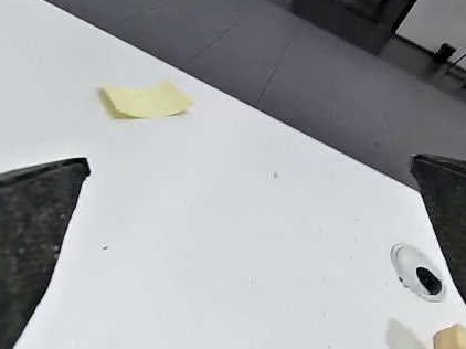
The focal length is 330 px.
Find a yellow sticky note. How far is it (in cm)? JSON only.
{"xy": [160, 99], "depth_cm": 36.1}
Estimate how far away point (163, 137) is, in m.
0.322
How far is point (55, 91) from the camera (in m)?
0.310
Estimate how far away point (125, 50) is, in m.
0.413
